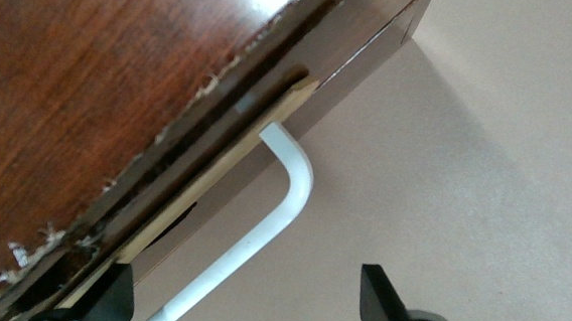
fingertips to the white bar handle = 7 centimeters.
